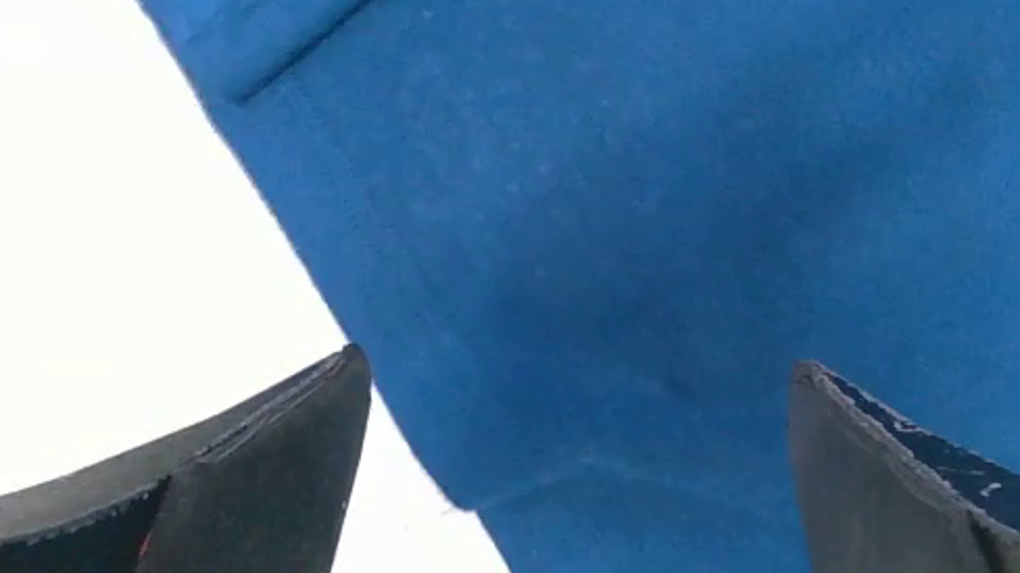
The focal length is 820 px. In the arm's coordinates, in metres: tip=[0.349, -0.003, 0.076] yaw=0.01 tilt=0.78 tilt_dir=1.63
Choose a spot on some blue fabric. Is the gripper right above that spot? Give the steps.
Blue fabric: pixel (877, 78)
Going straight down, the gripper lands at: (598, 326)
Offset right in the image ≈ 0.069 m
Offset up in the image ≈ 0.062 m
Image right, in the arm's axes = (cos(yaw), sin(yaw)) = (cos(0.01), sin(0.01)) = (1.000, 0.010)
Image up, in the arm's axes = (-sin(yaw), cos(yaw)) = (-0.010, 1.000)
Move = offset right · image right + offset up · image up = 0.069 · (1.000, 0.010) + 0.062 · (-0.010, 1.000) = (0.068, 0.063) m
Target = tip + move = (0.349, -0.003) + (0.068, 0.063) = (0.417, 0.060) m
Distance to move = √(0.068² + 0.063²) = 0.093 m
Lined up (within 0.02 m)? 0.093 ≥ 0.02, so no
